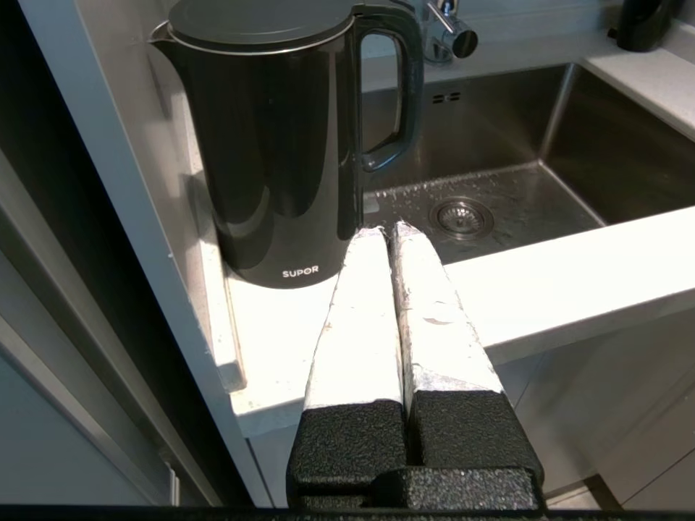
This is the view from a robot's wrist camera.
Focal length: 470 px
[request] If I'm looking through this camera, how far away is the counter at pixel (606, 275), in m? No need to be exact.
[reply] approximately 0.47 metres
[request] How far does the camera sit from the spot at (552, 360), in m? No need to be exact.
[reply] approximately 0.51 metres
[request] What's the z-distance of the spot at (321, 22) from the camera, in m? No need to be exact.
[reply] approximately 0.32 metres
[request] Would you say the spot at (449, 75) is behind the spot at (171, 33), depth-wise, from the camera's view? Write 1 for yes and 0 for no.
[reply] 1
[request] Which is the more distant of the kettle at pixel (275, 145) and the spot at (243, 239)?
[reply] the spot at (243, 239)
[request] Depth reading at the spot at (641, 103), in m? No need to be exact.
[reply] approximately 0.73 metres
